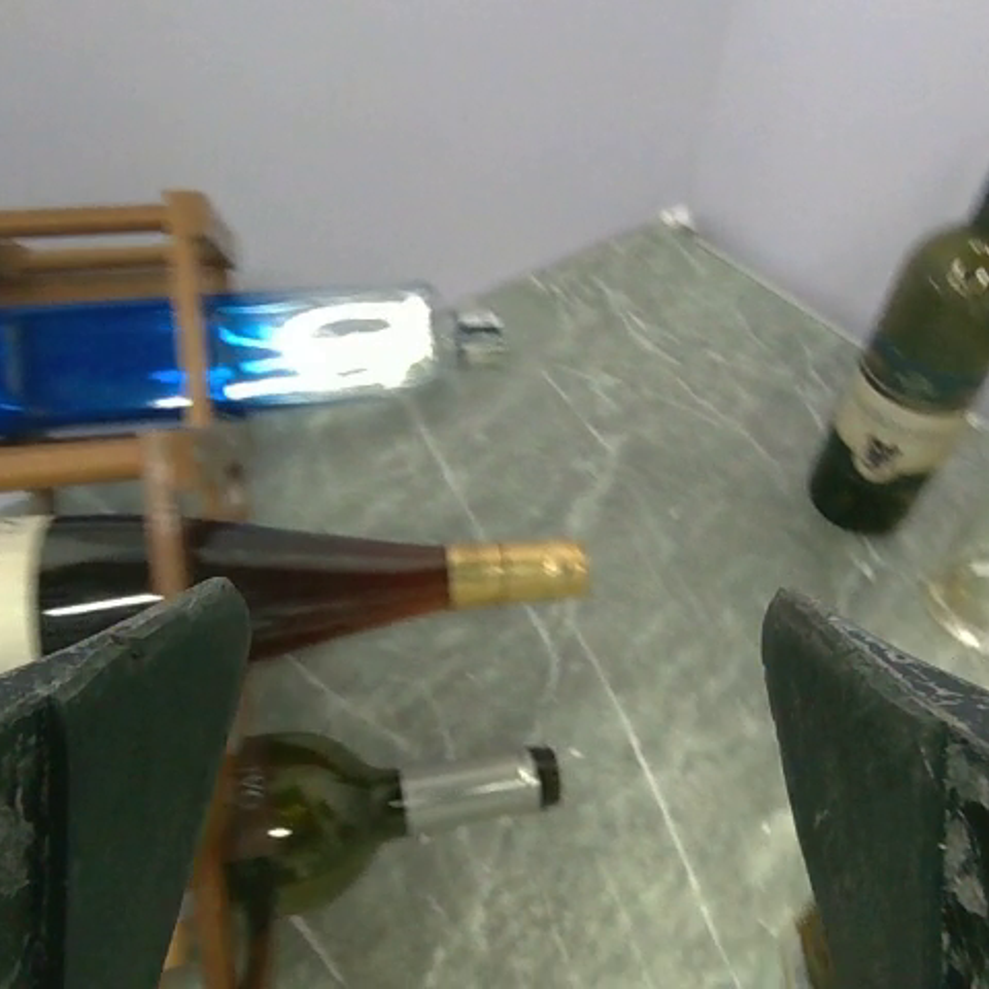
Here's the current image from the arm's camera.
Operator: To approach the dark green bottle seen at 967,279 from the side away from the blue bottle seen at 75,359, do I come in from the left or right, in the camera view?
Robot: right
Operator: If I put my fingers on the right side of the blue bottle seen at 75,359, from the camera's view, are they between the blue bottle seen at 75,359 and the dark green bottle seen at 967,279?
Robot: yes
